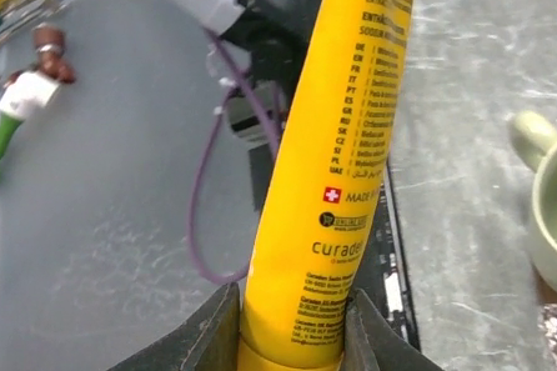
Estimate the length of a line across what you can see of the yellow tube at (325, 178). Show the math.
Real size ≈ 2.4 cm
Edge pixels: (275, 167), (377, 191)
Size in the image = √((377 - 275)² + (191 - 167)²) = 105 px
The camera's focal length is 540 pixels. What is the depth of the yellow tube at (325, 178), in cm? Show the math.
Distance = focal length × real size / size in the image = 540 × 2.4 / 105 = 12.3 cm
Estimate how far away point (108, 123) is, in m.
0.632
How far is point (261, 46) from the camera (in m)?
0.408
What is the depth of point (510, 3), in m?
0.468
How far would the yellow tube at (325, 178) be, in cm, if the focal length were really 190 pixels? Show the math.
Distance = focal length × real size / size in the image = 190 × 2.4 / 105 = 4.3 cm
